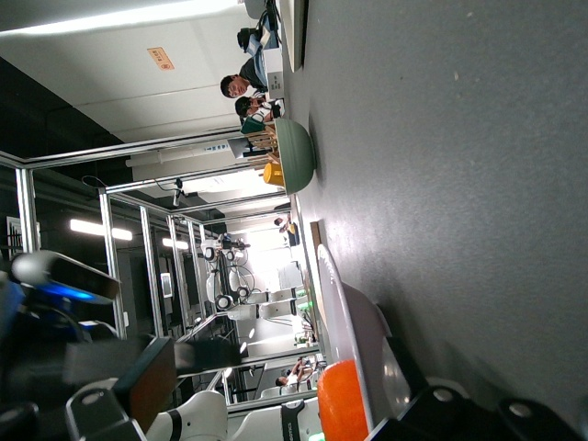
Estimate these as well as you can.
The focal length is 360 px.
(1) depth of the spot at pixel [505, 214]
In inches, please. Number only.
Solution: 3.9
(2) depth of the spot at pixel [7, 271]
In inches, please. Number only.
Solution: 10.1
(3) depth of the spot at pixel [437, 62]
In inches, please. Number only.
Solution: 4.9
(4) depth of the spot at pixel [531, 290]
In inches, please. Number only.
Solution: 3.7
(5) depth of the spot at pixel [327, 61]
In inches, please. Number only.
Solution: 13.1
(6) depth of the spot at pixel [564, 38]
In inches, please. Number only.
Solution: 2.8
